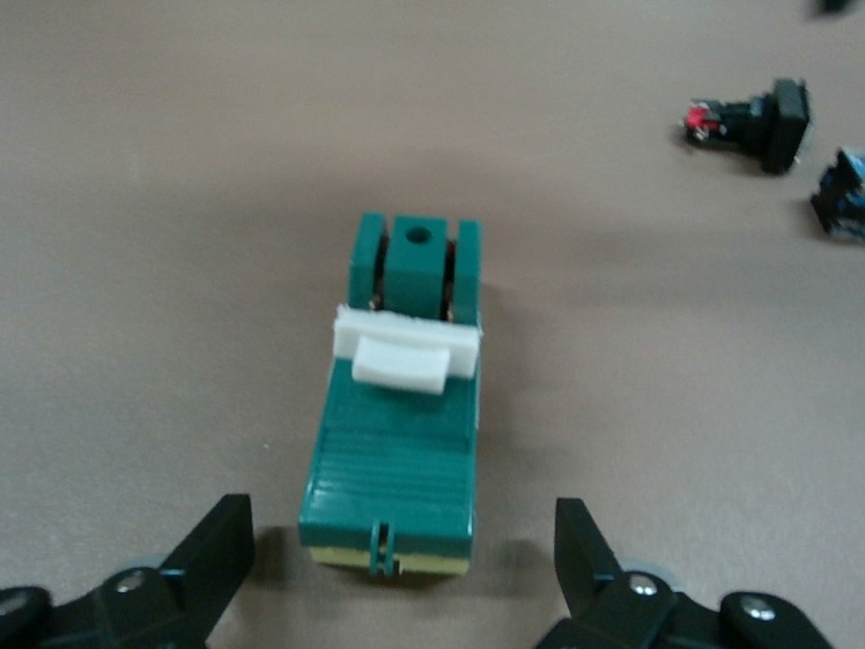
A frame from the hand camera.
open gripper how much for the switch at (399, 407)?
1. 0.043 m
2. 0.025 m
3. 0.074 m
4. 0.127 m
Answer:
1.
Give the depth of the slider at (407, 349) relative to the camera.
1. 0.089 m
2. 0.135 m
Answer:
2.
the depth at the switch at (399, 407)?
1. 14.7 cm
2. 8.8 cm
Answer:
1.
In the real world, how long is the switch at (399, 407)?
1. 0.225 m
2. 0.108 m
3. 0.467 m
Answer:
2.
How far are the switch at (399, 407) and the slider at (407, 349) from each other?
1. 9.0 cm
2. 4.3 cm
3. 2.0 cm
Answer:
3.
